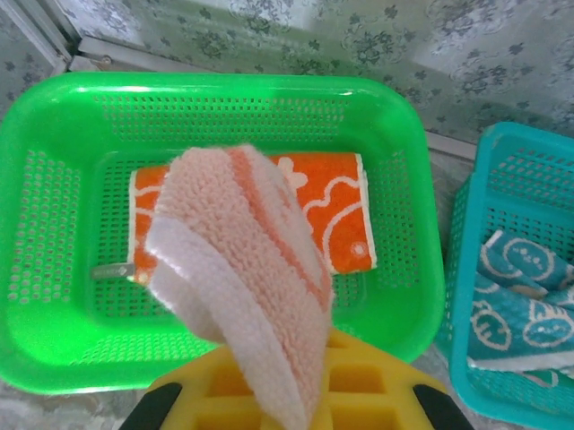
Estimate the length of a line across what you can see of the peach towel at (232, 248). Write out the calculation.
Actual size ≈ 4.3 cm
Opposite edges: (166, 179), (325, 346)
Apparent size = sqrt((325 - 166)^2 + (346 - 179)^2) = 231 px
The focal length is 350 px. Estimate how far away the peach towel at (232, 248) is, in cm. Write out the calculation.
Distance = focal length * actual size / apparent size = 350 * 4.3 / 231 = 6.5 cm
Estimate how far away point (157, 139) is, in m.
0.38
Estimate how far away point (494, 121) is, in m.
0.41
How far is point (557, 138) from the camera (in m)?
0.34
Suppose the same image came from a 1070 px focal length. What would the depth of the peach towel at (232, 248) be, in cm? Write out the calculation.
Distance = focal length * actual size / apparent size = 1070 * 4.3 / 231 = 19.9 cm
